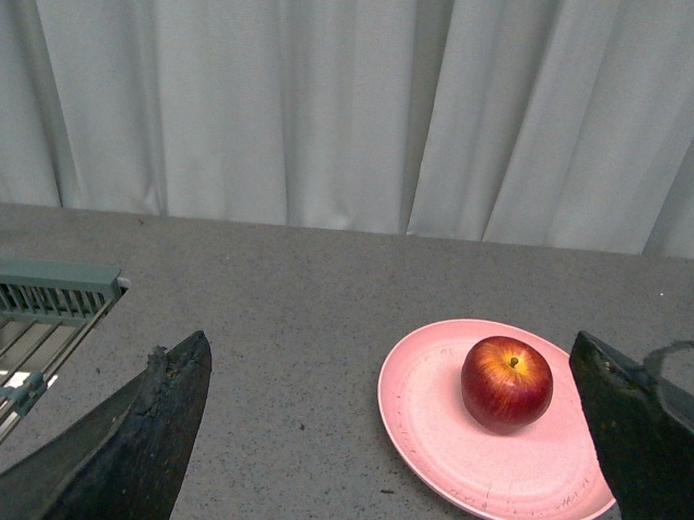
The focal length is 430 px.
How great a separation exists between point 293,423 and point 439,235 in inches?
16.72

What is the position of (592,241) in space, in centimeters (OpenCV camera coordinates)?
(40.5, -4.2, 70.6)

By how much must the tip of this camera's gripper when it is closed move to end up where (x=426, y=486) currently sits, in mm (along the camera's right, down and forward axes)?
(57, 166, 259)

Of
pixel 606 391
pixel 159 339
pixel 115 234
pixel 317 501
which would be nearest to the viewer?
pixel 606 391

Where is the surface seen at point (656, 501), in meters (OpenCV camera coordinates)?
(0.054, 0.041, 0.075)

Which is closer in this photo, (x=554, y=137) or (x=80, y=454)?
(x=80, y=454)

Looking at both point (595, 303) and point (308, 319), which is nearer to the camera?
point (308, 319)

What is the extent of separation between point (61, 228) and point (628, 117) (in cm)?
88.2

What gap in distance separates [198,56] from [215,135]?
0.371 ft

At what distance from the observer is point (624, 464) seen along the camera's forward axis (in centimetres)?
8.2

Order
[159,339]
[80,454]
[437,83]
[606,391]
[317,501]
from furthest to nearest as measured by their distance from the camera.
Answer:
[437,83], [159,339], [317,501], [606,391], [80,454]

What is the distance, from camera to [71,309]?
620mm

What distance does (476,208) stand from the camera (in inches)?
27.30

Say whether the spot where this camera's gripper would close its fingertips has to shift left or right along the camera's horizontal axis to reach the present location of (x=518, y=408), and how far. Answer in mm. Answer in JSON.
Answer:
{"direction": "right", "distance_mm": 137}

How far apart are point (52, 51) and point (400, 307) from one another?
1.982ft

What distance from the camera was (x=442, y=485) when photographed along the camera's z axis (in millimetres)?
348

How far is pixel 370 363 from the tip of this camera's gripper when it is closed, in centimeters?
38.9

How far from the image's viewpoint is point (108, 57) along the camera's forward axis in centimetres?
61.9

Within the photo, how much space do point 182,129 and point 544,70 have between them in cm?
52.5

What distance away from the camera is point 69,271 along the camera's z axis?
23.66 inches

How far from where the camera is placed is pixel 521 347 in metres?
0.399

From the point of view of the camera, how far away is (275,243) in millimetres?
695

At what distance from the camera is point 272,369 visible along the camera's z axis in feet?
1.531

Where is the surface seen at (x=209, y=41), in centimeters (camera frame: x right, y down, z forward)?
(-18.8, -31.1, 59.3)

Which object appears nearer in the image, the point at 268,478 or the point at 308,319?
the point at 268,478

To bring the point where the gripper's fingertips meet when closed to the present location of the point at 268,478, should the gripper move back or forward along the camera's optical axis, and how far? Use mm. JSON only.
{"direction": "forward", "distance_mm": 260}
